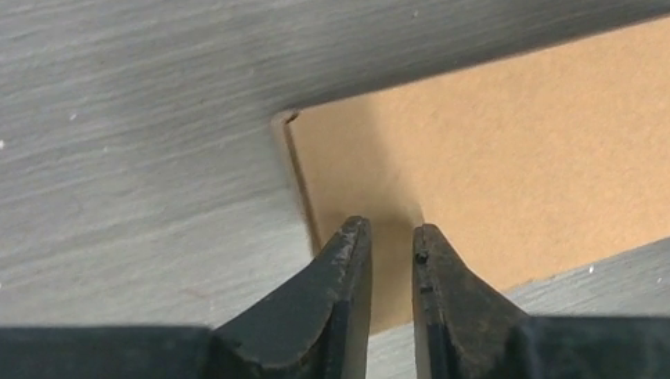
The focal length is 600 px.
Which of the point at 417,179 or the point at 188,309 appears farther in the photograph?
the point at 188,309

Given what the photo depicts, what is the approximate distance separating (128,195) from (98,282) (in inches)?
1.90

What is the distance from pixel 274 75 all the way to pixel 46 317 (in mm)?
173

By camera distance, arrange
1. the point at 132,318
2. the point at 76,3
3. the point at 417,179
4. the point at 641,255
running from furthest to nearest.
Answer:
the point at 641,255 > the point at 132,318 > the point at 76,3 > the point at 417,179

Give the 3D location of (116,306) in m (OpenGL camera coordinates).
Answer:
(-0.114, -0.061, -0.331)

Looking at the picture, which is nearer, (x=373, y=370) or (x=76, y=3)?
(x=76, y=3)

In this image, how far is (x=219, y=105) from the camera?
0.324 meters

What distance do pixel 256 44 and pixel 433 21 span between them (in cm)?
9.9

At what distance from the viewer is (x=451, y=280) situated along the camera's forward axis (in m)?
0.102

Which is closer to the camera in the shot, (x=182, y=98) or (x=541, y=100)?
(x=541, y=100)

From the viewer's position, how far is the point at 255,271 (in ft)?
1.105

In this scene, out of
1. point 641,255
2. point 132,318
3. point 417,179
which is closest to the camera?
point 417,179

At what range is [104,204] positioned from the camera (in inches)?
12.77

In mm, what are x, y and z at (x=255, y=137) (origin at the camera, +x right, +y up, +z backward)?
(-42, 28, -328)

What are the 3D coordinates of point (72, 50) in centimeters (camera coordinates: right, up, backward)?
(-13.2, 7.1, -31.4)

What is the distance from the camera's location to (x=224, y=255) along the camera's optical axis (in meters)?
0.334

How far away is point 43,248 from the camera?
32.4cm

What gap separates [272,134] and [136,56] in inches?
3.13

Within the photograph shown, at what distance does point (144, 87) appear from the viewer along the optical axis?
319mm

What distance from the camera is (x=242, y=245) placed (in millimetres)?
334

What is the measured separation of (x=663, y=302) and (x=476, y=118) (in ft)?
0.949

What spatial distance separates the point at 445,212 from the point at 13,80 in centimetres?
25.4

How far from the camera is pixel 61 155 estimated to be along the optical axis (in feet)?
1.048
